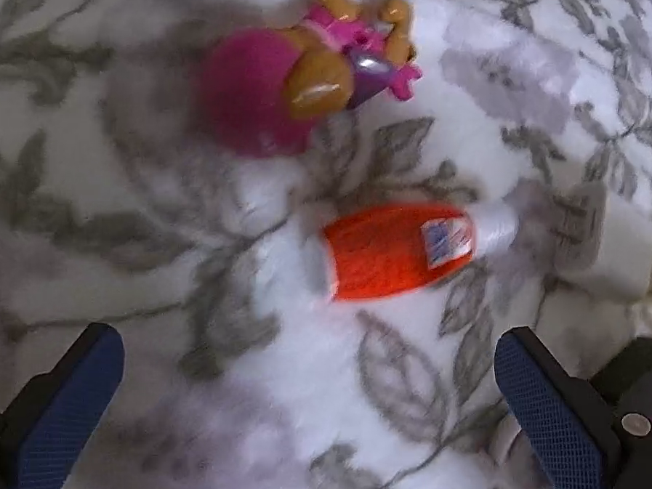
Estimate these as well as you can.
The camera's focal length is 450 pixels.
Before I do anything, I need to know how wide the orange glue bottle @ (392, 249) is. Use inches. The orange glue bottle @ (392, 249): about 1.0 in.
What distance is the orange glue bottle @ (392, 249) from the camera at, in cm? Roughly 12.7 cm from the viewpoint.
